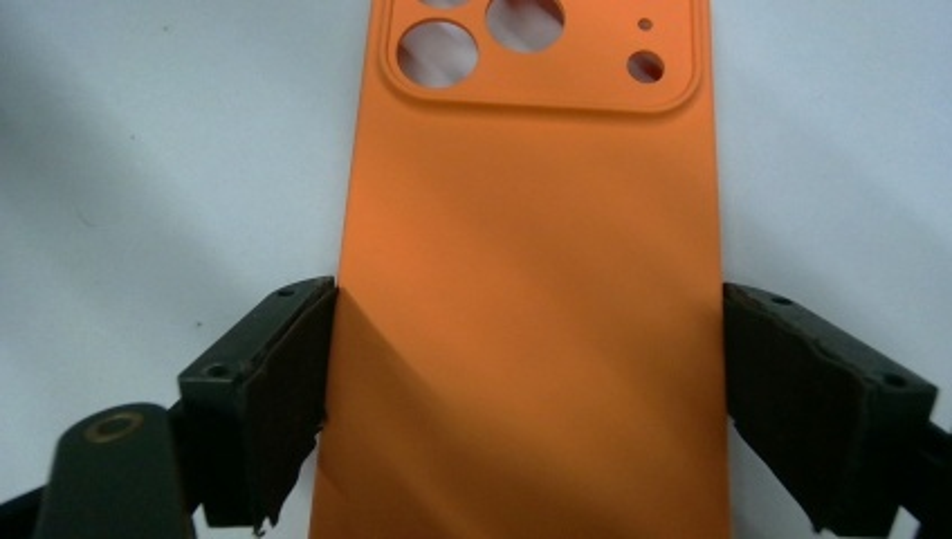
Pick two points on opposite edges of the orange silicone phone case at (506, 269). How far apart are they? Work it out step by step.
Actual size ≈ 6.6 cm
Endpoints: (340, 269), (719, 269)
Apparent size = 719 - 340 = 379 px
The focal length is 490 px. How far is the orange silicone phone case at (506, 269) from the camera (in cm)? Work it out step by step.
Distance from the camera = focal length × actual size / apparent size = 490 × 6.6 / 379 = 8.5 cm
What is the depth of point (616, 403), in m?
0.080
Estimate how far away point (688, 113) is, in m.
0.098
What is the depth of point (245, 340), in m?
0.065
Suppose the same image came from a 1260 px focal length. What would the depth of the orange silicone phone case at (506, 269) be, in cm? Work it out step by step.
Distance from the camera = focal length × actual size / apparent size = 1260 × 6.6 / 379 = 21.9 cm
